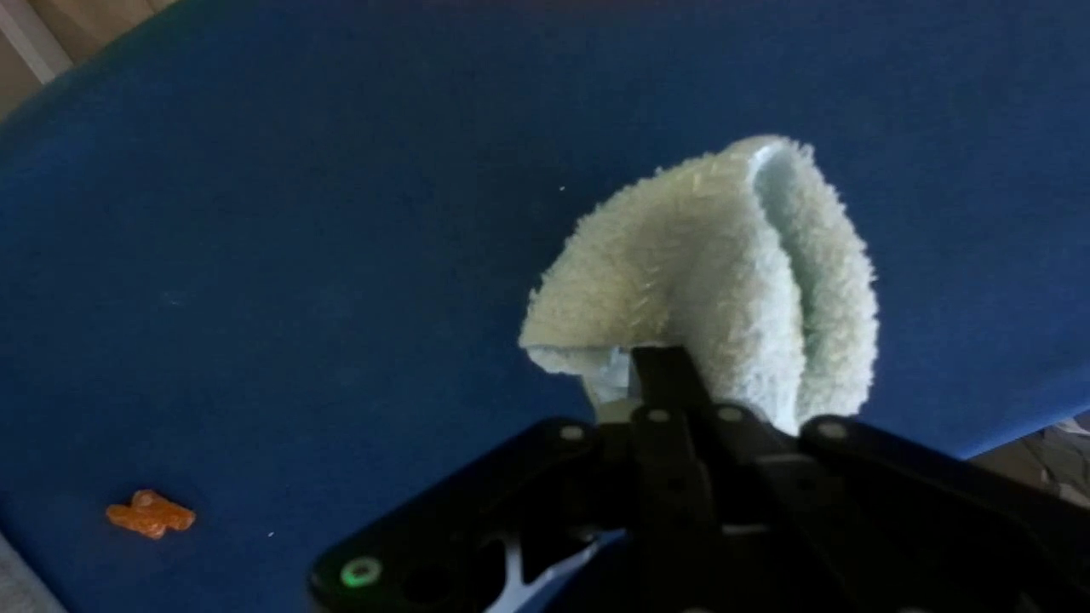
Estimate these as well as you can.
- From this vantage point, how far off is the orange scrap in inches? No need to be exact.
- As far as I can tell, the orange scrap is 12 inches from the camera.
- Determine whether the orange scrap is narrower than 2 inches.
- yes
